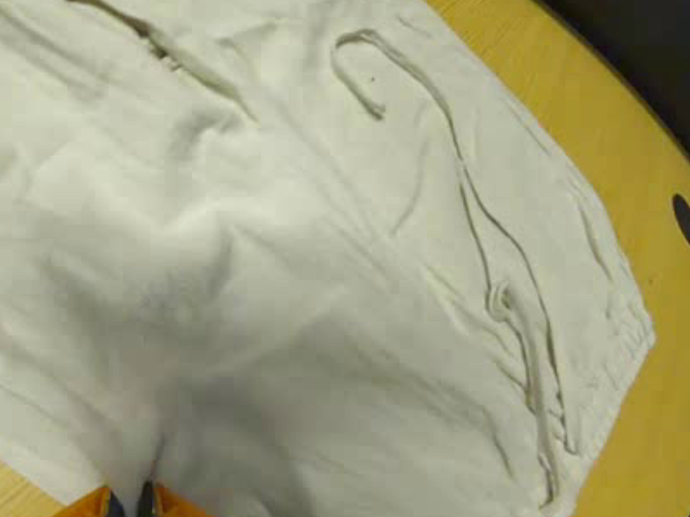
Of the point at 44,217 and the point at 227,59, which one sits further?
the point at 227,59

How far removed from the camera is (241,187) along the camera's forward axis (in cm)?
21.5

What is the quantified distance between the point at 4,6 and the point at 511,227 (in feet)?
0.91

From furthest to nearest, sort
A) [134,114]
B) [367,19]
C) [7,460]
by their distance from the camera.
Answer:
[367,19], [134,114], [7,460]

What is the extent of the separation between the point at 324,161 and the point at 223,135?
0.05 metres

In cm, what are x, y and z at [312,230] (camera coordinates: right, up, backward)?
(-1.3, 1.2, -22.5)

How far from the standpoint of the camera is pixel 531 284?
0.28 m

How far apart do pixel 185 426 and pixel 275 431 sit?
0.03m

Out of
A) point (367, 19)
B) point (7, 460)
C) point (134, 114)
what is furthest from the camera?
point (367, 19)

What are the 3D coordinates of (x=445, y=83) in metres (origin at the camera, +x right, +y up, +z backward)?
(0.068, 0.114, -0.319)

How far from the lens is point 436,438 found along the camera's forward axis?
215 millimetres

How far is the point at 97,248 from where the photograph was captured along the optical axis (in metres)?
0.17

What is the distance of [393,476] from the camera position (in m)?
0.20

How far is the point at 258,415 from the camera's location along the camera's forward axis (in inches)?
7.17

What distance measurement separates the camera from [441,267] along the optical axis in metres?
0.25

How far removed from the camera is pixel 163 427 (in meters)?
0.17

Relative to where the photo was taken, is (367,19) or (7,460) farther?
(367,19)

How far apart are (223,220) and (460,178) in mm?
139

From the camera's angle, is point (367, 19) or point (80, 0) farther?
point (367, 19)

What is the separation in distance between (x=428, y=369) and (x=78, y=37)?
0.22 meters

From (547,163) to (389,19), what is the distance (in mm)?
137

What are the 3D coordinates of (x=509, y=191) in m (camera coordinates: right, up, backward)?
(0.095, 0.041, -0.302)

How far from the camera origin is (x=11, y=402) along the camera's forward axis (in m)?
0.15
